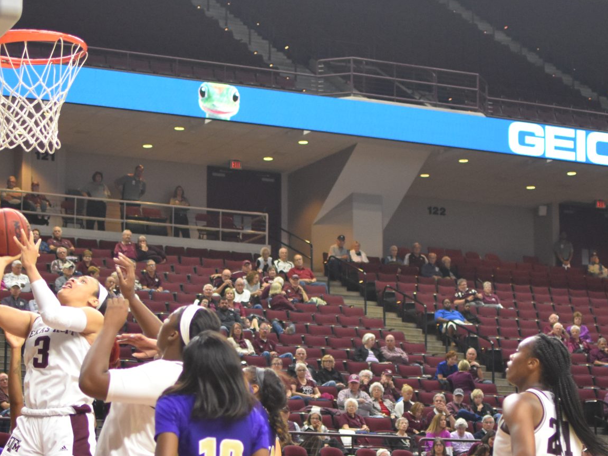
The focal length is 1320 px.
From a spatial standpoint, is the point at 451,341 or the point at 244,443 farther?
the point at 451,341

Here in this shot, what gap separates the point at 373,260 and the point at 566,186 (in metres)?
6.21

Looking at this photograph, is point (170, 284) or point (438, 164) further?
point (438, 164)

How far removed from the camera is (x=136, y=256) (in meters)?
22.3

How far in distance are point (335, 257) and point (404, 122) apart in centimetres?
297

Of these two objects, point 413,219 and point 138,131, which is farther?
point 413,219

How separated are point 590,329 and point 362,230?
527cm

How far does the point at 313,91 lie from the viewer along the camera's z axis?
26.0 meters

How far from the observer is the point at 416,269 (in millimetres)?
26826

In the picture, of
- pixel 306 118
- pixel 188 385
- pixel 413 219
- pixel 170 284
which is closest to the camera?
pixel 188 385

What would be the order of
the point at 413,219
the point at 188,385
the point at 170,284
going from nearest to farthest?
the point at 188,385, the point at 170,284, the point at 413,219

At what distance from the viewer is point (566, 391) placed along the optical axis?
19.4ft

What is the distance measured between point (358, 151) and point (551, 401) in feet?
69.6

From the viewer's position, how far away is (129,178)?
26.8 meters

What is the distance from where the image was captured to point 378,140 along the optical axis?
2639cm

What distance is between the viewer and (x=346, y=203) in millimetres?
27714

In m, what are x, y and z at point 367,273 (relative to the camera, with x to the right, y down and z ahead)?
(1.21, 0.87, 25.50)

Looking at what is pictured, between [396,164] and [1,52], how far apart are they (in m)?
13.7

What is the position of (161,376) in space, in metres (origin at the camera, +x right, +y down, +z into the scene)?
(-0.56, 0.59, 5.19)

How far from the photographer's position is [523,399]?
5717 millimetres

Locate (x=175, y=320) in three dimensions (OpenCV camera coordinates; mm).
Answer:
(-520, 375, 5330)

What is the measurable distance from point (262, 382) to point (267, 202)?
23.1 m

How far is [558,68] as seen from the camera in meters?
33.1
